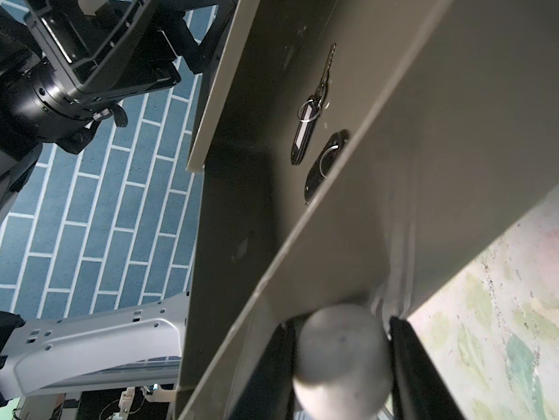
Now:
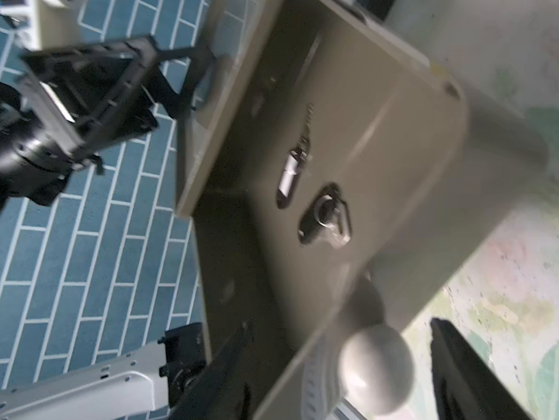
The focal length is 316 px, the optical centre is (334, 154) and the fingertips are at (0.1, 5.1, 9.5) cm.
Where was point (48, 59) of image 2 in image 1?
out of view
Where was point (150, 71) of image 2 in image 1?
[150, 8]
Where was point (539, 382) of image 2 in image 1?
out of view
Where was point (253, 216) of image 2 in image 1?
[272, 176]
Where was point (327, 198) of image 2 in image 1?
[334, 147]
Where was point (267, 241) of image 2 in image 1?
[279, 202]
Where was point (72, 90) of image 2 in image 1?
[73, 29]
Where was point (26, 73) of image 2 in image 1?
[29, 8]
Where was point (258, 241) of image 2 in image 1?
[269, 204]
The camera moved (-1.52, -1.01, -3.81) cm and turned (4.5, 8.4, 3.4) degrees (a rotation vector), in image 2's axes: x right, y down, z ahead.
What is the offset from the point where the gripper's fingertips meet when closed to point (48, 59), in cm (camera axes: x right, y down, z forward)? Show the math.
Match in image 1: out of view, so can't triangulate
Depth by eye ~ 20.6 cm
Right of the camera ~ -18.8 cm
Down from the camera ~ -5.8 cm
Offset = (right, down, depth) - fingertips = (-18.8, -5.8, 20.6) - (0.1, 5.1, 9.5) = (-18.9, -10.9, 11.1) cm
Between the fingers? no
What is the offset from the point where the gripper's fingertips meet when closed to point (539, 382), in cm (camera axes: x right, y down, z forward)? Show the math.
Match in image 1: out of view, so can't triangulate
Depth by eye ~ 21.9 cm
Right of the camera ~ 14.2 cm
Down from the camera ~ 14.8 cm
Offset = (right, down, depth) - fingertips = (14.2, 14.8, 21.9) - (0.1, 5.1, 9.5) = (14.1, 9.7, 12.4) cm
Between the fingers? no
